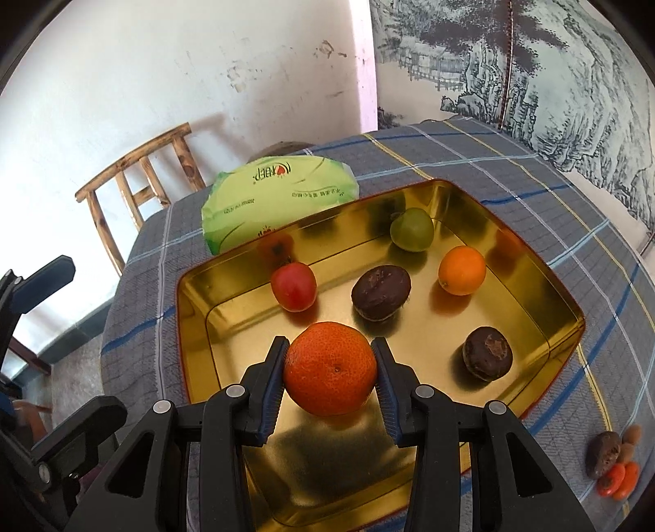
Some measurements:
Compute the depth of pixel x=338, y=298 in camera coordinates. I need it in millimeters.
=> Maybe 190 millimeters.
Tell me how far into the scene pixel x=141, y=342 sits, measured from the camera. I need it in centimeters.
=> The camera is 17.6 centimeters from pixel x=141, y=342.
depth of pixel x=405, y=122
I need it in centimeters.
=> 73.0 centimeters, roughly.
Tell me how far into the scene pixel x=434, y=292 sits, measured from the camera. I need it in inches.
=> Estimated at 7.3 inches.
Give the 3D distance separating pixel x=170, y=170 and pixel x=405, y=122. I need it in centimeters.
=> roughly 82.4 centimeters
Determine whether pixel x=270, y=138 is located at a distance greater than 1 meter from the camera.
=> No.
